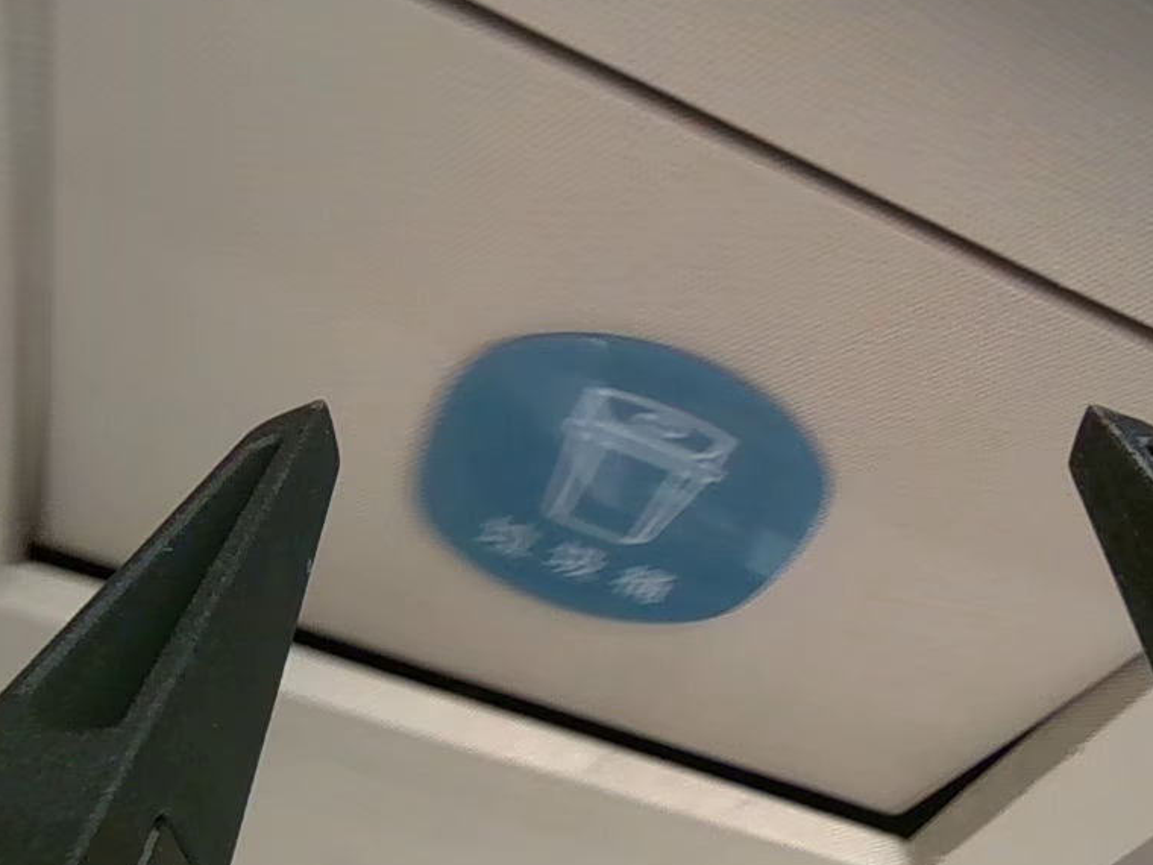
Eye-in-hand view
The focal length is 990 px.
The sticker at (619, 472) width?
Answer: approximately 3.6 inches
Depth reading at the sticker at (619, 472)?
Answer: approximately 8.8 inches
